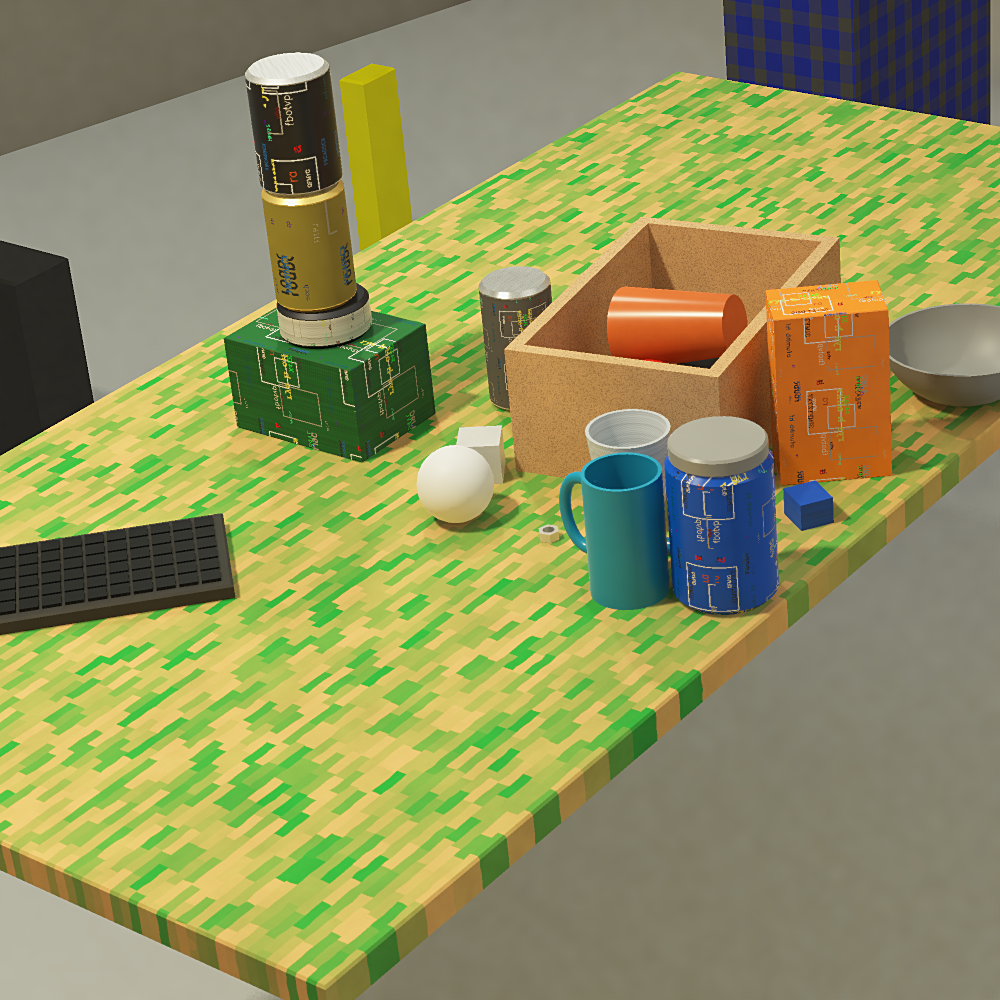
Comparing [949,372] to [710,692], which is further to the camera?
[949,372]

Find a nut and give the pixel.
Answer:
[549, 533]

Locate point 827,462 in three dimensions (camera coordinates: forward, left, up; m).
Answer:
(2.310, -0.282, 0.032)

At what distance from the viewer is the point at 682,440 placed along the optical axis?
210.9 cm

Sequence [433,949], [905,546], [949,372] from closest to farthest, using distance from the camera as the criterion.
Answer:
[949,372] → [433,949] → [905,546]

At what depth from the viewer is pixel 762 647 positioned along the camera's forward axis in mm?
2141

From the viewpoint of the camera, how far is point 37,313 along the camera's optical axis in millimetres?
3844

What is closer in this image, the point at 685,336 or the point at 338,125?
the point at 685,336

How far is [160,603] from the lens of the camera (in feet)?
7.29

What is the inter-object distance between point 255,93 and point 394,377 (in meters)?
0.29

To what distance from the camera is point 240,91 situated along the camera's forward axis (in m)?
5.77

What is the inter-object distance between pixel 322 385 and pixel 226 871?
2.074 ft

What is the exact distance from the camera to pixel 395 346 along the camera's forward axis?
2.43m

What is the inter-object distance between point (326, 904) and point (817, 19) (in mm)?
2110

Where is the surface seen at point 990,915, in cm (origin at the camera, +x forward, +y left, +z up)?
(308.5, -56.5, -47.8)

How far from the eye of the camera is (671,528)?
213.1 centimetres

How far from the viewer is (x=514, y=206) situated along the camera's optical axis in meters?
2.92

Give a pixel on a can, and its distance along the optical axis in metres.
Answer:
(294,124), 2.328 metres

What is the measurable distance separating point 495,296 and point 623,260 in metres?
0.15
